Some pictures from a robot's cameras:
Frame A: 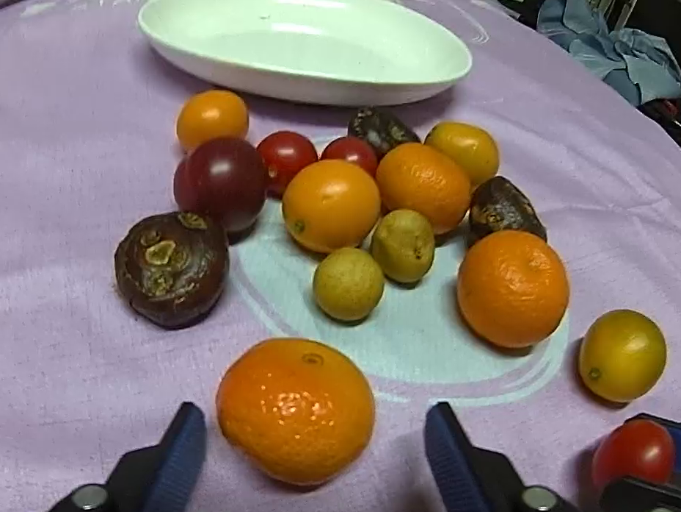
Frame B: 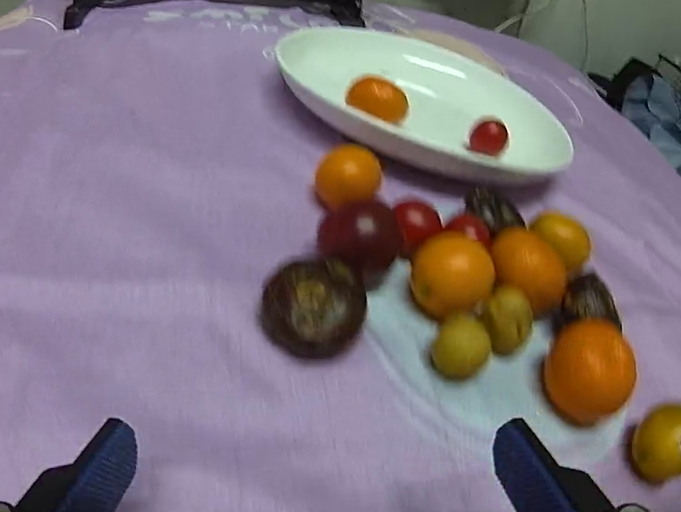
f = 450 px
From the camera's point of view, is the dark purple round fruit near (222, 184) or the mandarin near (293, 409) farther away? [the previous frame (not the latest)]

the dark purple round fruit

